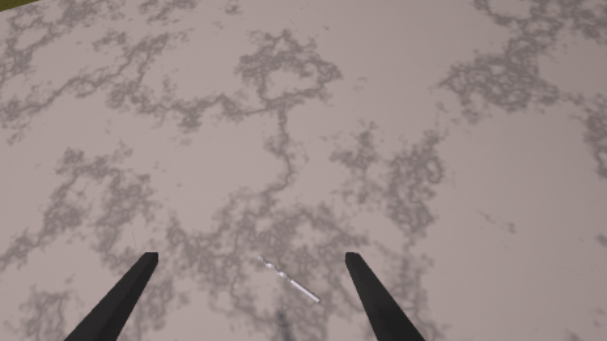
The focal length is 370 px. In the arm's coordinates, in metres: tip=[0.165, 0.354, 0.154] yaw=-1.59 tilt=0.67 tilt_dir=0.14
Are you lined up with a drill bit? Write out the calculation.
Drill bit: pixel (291, 280)
Going straight down, the gripper lands at: (285, 302)
Offset right in the image: about 0.005 m
Offset up in the image: about 0.016 m
Image right, in the arm's axes = (cos(yaw), sin(yaw)) = (cos(-1.59), sin(-1.59)) = (-0.019, -1.000)
Image up, in the arm's axes = (-sin(yaw), cos(yaw)) = (1.000, -0.019)
Move = offset right * image right + offset up * image up = 0.005 * (-0.019, -1.000) + 0.016 * (1.000, -0.019) = (0.016, -0.005) m
Target = tip + move = (0.165, 0.354) + (0.016, -0.005) = (0.181, 0.349) m
Distance to move = sqrt(0.016^2 + (-0.005)^2) = 0.017 m
Lined up (within 0.02 m)? 0.017 < 0.02, so yes
